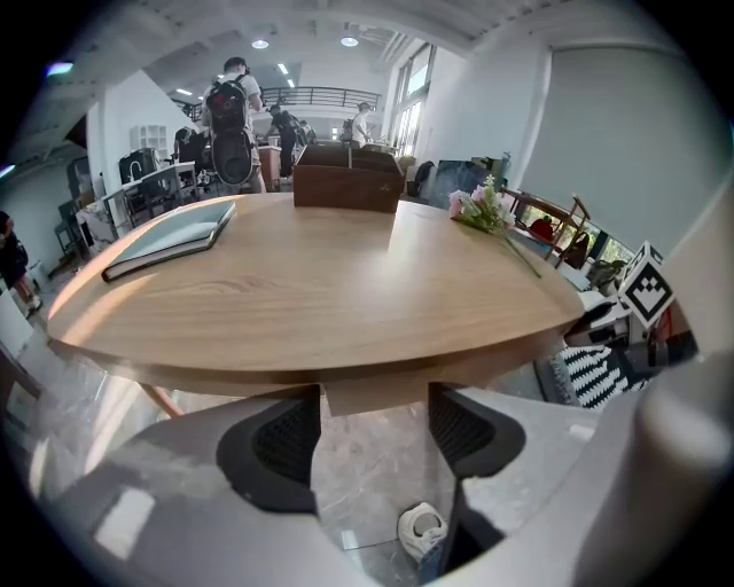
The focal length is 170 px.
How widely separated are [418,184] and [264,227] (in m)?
2.918

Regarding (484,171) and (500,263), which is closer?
(500,263)

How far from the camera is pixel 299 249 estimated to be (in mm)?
145

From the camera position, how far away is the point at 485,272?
0.439ft

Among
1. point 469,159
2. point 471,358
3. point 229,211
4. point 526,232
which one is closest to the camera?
point 471,358

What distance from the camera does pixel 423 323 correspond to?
0.096 metres

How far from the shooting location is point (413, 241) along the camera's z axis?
20.1cm

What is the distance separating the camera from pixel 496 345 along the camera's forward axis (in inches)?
4.26

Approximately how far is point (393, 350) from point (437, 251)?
14.7 centimetres

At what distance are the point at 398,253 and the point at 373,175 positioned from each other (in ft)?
0.634

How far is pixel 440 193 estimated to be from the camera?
1.487m

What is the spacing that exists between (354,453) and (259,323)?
0.450 m

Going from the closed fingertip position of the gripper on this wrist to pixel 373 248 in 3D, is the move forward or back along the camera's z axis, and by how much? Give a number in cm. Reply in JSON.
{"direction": "forward", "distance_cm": 5.7}

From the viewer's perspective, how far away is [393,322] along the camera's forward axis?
93 millimetres

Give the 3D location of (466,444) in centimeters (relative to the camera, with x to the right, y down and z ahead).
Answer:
(3.9, 6.1, 5.4)

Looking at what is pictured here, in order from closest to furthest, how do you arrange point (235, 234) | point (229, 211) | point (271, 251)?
point (271, 251) < point (235, 234) < point (229, 211)

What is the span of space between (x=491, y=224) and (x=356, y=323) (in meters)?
0.420

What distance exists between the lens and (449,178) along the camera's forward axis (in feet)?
4.385

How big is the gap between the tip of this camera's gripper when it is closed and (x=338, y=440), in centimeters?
40.2

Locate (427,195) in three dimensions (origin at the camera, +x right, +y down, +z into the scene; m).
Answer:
(0.810, -1.531, 2.301)

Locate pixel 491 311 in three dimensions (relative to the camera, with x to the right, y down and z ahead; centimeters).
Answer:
(8.8, 1.0, 11.5)

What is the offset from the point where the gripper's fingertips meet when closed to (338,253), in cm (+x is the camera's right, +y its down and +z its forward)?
(-3.8, -9.2, 3.7)

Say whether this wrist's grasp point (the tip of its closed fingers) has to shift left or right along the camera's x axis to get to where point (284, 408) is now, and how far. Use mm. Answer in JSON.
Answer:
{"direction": "left", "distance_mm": 41}

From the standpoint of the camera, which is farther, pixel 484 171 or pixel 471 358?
pixel 484 171

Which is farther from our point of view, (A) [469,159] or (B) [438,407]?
(A) [469,159]

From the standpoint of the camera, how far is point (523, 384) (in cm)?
52.0

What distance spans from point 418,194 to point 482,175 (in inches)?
58.58
